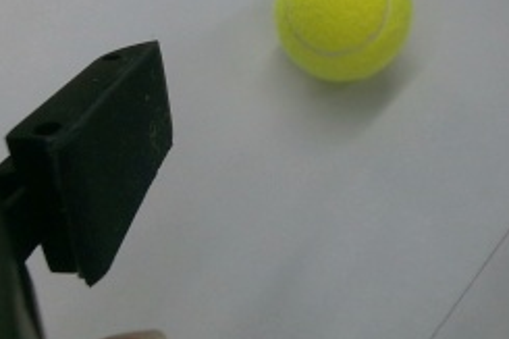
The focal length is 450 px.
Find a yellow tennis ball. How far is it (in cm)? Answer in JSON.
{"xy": [343, 7], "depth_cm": 19.1}
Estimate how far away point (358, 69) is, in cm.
20.7
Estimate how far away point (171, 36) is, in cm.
24.9
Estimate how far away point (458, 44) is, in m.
0.257
